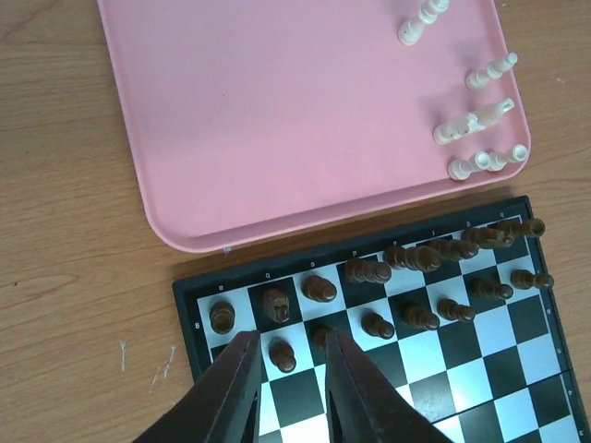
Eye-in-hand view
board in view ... YES.
